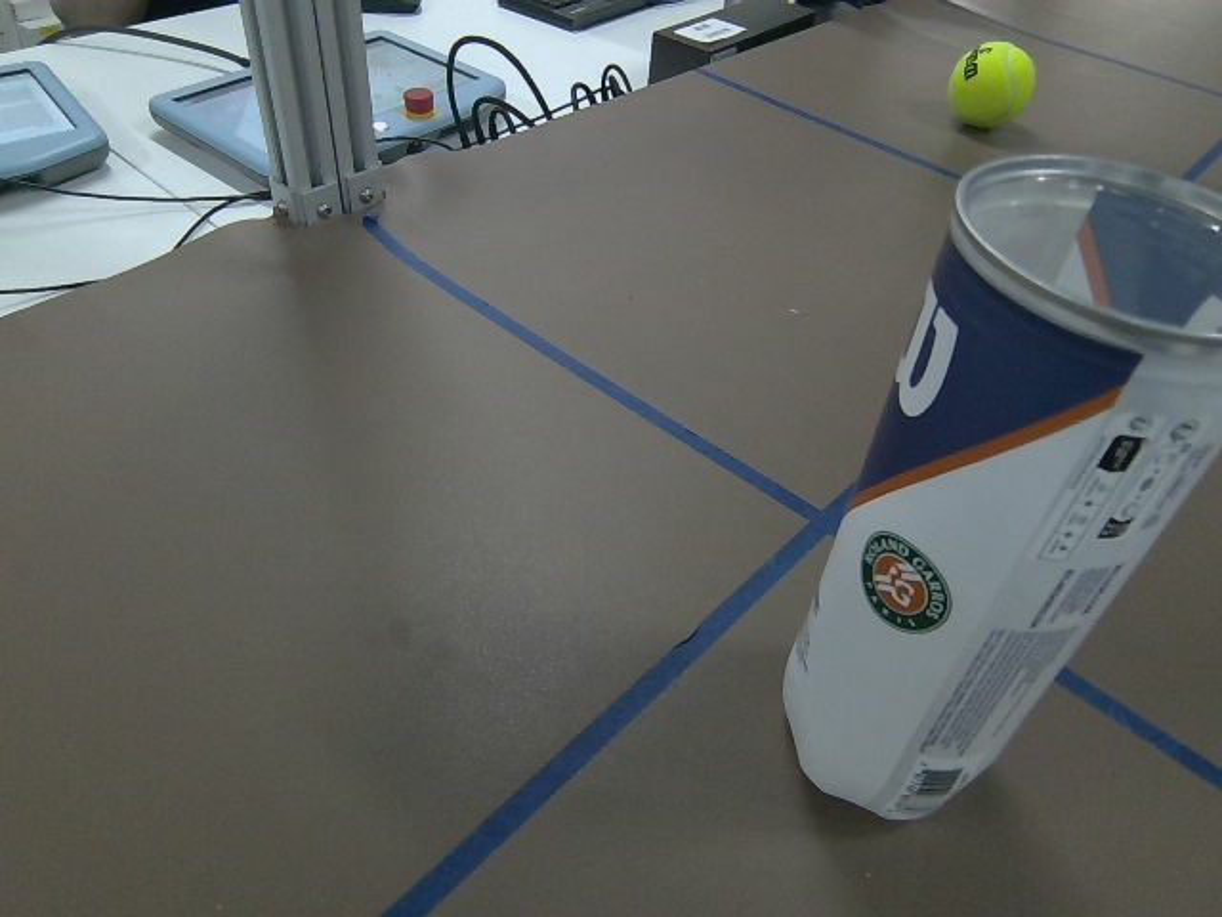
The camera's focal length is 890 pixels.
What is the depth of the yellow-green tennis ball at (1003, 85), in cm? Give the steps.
True size ≈ 6.6 cm
Endpoints: (949, 85), (1033, 85)
Size in the image = 1033 − 949 = 84 px
Distance = focal length × true size / size in the image = 890 × 6.6 / 84 = 69.9 cm
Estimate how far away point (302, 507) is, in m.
0.400
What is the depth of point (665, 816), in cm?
30.9
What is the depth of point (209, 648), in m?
0.344
